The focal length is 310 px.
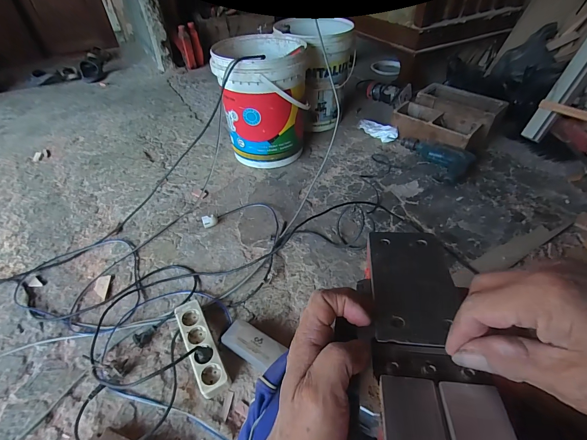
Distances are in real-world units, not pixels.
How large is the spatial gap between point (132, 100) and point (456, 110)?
5.002ft

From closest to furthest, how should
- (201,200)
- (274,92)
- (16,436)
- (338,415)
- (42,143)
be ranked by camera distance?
(338,415) → (16,436) → (274,92) → (201,200) → (42,143)

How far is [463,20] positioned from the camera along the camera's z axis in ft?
4.551

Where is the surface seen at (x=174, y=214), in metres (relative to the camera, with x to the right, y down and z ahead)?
(-0.384, -0.017, 0.995)

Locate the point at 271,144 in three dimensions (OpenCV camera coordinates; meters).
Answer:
(-0.076, -0.258, 1.062)

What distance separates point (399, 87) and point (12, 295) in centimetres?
155.1

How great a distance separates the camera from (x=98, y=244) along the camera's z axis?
92.7 cm

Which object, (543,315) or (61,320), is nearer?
(543,315)

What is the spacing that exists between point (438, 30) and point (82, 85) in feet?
6.287

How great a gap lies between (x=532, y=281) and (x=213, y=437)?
0.604m

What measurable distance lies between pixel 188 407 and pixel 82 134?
1295 millimetres

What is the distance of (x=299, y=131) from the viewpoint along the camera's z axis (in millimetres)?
1091

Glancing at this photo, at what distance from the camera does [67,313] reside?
0.761 meters

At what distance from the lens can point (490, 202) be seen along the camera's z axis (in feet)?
3.126

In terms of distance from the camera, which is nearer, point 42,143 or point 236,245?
point 236,245

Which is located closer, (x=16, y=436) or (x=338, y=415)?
(x=338, y=415)

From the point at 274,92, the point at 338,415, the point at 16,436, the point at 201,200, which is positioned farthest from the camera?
the point at 201,200

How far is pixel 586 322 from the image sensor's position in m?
0.151

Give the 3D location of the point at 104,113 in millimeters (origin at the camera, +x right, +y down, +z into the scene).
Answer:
(-924, -520, 1517)

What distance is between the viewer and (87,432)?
0.585m

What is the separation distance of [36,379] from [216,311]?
0.383 metres

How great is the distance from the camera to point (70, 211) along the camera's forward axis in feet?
3.383

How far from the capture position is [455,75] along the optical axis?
125.3 centimetres
